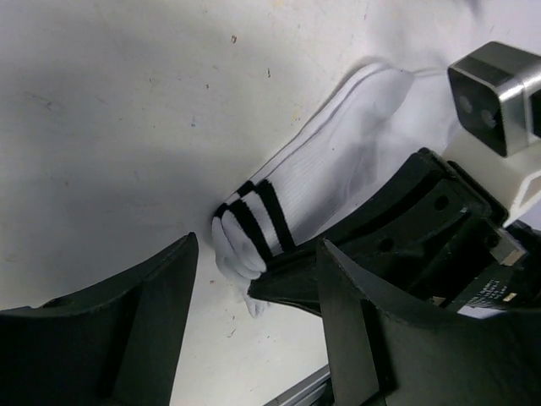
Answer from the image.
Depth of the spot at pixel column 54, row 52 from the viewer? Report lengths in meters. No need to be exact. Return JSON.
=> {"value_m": 0.10}
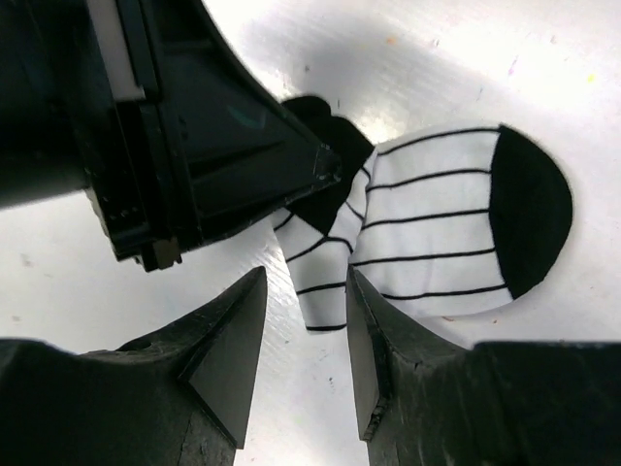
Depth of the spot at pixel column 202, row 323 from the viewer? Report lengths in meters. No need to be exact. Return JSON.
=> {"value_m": 0.09}
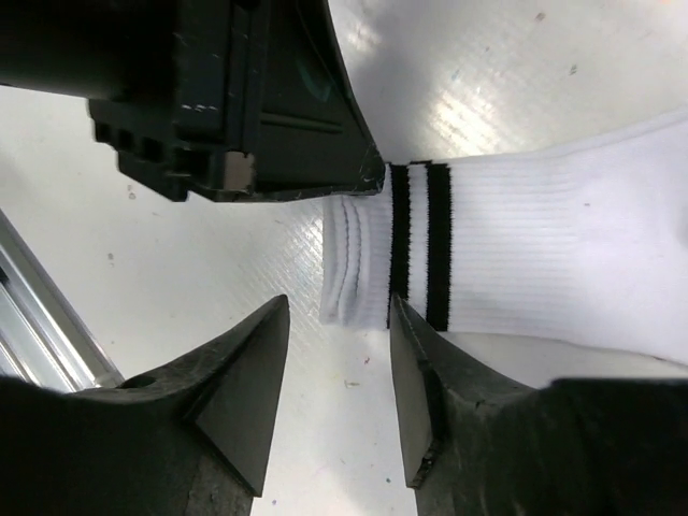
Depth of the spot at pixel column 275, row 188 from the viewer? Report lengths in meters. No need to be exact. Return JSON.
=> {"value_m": 0.13}
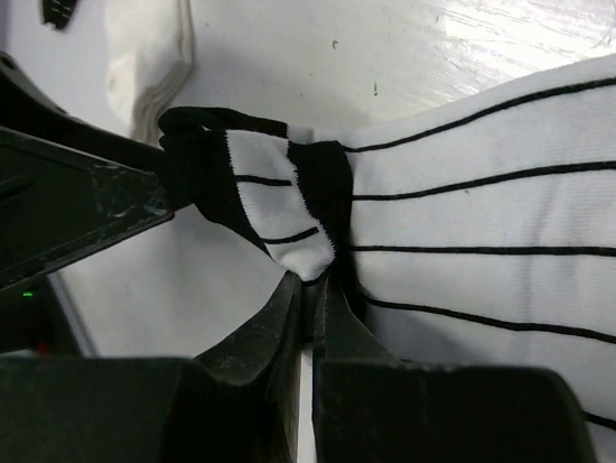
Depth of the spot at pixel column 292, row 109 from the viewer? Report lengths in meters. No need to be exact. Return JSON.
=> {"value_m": 0.17}
